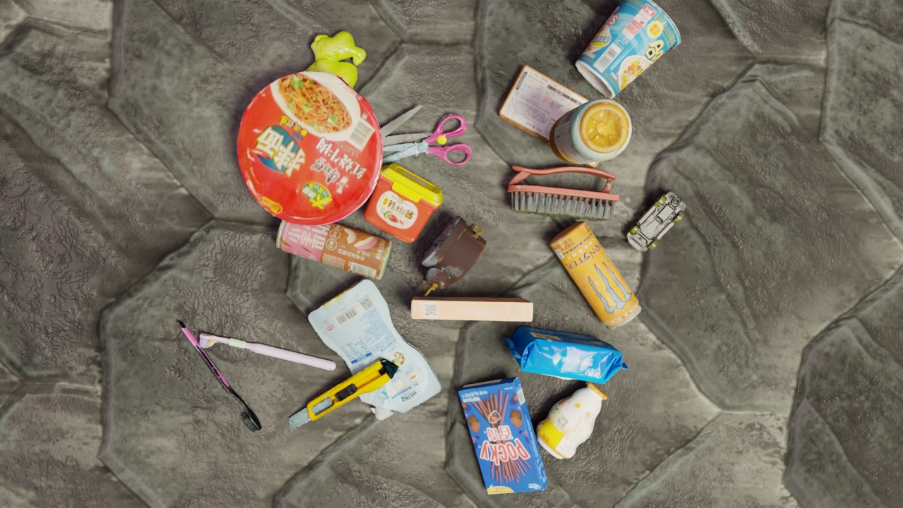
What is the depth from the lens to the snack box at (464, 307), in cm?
86.9
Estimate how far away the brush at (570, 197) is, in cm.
87.5
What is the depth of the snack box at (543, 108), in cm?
88.5
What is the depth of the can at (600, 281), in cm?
88.4
